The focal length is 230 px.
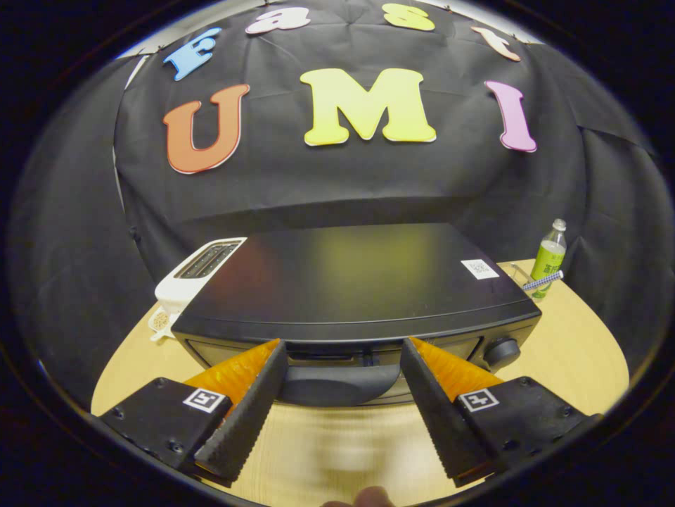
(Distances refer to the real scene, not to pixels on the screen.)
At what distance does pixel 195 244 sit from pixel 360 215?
49.2 centimetres

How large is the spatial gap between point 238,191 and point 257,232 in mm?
137

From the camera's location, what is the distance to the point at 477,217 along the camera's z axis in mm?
557

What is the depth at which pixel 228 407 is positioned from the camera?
61mm

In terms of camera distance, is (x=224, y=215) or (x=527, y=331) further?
(x=224, y=215)

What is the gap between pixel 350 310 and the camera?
16.1 centimetres

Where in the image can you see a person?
[371, 496]

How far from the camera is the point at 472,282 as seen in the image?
0.17 metres

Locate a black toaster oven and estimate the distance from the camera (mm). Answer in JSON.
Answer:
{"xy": [354, 282], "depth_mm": 194}

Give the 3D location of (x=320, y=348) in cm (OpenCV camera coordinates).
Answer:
(-1.1, 7.1, 13.6)

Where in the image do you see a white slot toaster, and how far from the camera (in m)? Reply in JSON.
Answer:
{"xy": [195, 274], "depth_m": 0.292}

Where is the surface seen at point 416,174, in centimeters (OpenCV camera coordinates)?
(19.9, -22.9, 51.9)

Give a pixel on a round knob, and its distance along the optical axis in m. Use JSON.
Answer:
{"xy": [503, 351], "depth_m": 0.129}

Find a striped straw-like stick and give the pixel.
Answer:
[542,282]

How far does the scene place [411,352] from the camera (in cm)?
11.3

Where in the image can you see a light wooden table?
[564,352]

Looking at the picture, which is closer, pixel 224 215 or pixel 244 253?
pixel 244 253

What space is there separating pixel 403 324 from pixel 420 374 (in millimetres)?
50

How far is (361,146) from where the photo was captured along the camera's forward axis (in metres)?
0.50

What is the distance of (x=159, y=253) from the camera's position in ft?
1.93

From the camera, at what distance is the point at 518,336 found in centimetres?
13.1

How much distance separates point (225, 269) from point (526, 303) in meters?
0.30
